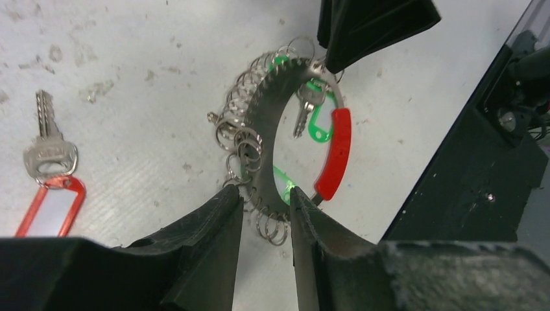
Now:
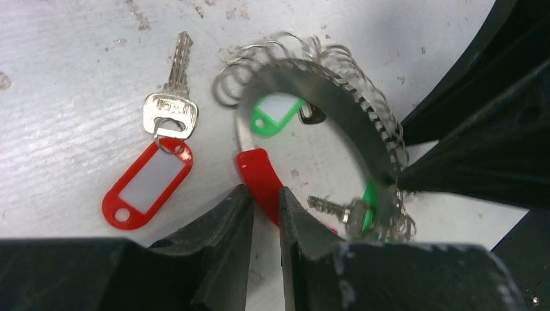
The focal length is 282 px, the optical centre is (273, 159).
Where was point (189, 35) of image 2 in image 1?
[46, 91]
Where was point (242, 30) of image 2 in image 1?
[94, 70]
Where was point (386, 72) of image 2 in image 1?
[249, 53]
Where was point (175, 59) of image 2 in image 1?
[40, 115]
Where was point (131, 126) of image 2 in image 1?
[19, 179]
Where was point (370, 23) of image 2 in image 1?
[216, 19]
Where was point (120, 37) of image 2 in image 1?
out of view
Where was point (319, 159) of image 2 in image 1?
[206, 147]
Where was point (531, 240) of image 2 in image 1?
[467, 145]
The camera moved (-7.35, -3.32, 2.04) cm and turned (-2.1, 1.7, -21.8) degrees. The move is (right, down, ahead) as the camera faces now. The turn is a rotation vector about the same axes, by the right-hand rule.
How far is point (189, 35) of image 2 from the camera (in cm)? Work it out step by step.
Match in image 1: (46, 91)
Lens distortion: small
With the camera's turn undone = (46, 91) rotated by (2.1, -1.7, 21.8) degrees = (74, -6)
Disparity in x = 74 − 189 = -115 px
Pixels from centre = 74 − 273 = -199 px
Depth = (focal length × move right − pixels from centre × move ahead) / disparity = (282 × (-7.35) − (-199) × 2.04) / (-115) = (-2072.7 − (-405.96)) / (-115) = -1666.74 / (-115) = 14.5 cm
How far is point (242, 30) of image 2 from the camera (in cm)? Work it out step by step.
Match in image 1: (94, 70)
Lens distortion: small
With the camera's turn undone = (94, 70) rotated by (2.1, -1.7, 21.8) degrees = (129, -7)
Disparity in x = 129 − 242 = -113 px
Pixels from centre = 129 − 273 = -144 px
Depth = (focal length × move right − pixels from centre × move ahead) / disparity = (282 × (-7.35) − (-144) × 2.04) / (-113) = (-2072.7 − (-293.76)) / (-113) = -1778.94 / (-113) = 15.7 cm
